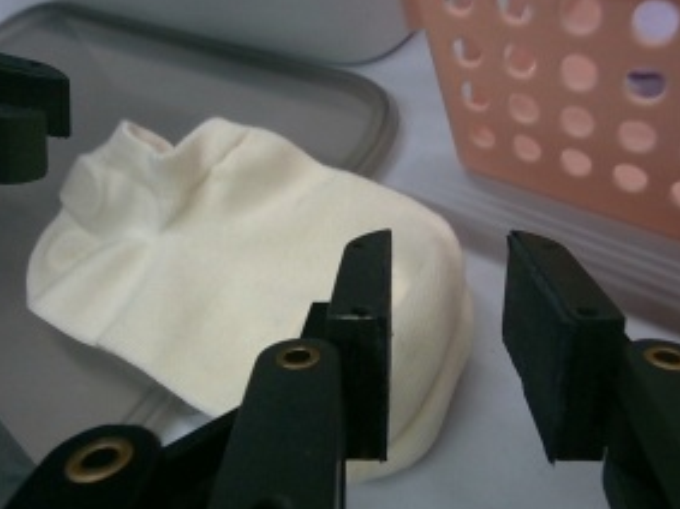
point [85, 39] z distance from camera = 32.8 cm
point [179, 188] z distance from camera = 16.9 cm
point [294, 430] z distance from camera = 5.9 cm
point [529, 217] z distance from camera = 15.9 cm
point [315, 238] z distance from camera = 15.6 cm
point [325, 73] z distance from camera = 22.9 cm
